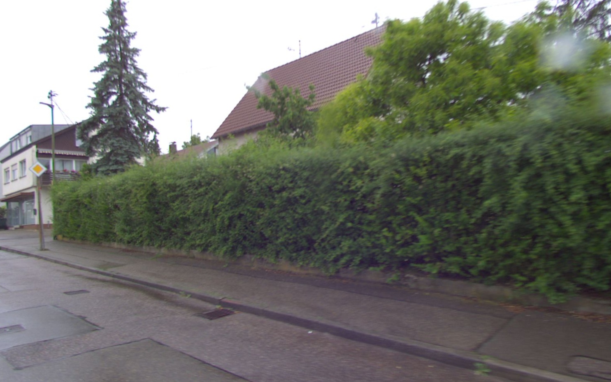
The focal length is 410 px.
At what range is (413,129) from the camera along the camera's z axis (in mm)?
7645

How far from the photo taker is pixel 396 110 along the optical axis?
8228mm

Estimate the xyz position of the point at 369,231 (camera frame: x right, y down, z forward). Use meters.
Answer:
(1.06, 0.67, 6.89)

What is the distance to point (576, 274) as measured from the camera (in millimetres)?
5097

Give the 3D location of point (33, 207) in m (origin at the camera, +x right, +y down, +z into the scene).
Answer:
(-23.06, 1.33, 34.09)

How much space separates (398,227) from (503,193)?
173cm

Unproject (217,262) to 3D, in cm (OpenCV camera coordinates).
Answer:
(-208, 165, 963)

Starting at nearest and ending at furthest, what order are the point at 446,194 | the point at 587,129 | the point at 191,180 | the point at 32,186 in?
the point at 587,129 → the point at 446,194 → the point at 191,180 → the point at 32,186

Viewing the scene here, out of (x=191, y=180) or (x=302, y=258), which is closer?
(x=302, y=258)

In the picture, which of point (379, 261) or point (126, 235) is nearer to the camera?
point (379, 261)

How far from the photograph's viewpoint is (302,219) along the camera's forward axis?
7.81 meters

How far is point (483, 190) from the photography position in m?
5.81

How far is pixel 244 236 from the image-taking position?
9.04 meters

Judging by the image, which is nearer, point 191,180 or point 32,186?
point 191,180

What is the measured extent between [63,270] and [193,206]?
3.73 meters

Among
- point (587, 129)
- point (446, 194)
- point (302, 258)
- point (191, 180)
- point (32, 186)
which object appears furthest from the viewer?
point (32, 186)

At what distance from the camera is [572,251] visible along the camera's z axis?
5106 millimetres

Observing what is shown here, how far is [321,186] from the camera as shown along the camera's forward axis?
7.35 meters

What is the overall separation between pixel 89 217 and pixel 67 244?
1837 millimetres

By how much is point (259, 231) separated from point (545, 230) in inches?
206

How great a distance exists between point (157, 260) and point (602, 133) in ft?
31.5

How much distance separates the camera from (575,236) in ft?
15.8

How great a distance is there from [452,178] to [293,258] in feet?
11.6
